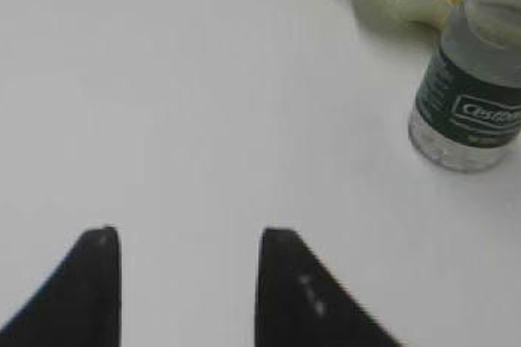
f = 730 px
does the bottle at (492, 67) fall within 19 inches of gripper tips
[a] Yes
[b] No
[a] Yes
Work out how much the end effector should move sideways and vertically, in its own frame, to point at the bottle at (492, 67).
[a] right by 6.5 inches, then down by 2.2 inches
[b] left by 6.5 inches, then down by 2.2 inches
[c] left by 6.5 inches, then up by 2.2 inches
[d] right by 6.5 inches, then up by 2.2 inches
[a] right by 6.5 inches, then down by 2.2 inches
